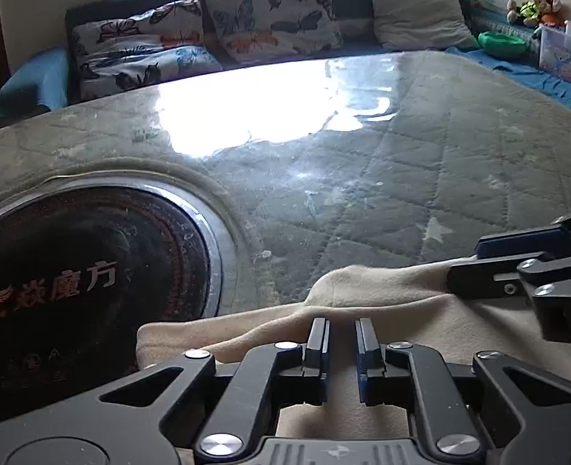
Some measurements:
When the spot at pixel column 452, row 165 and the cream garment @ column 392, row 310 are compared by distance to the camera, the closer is the cream garment @ column 392, row 310.
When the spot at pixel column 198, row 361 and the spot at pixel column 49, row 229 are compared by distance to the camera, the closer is the spot at pixel column 198, row 361.
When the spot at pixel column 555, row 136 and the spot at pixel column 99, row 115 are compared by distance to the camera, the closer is the spot at pixel column 555, row 136.
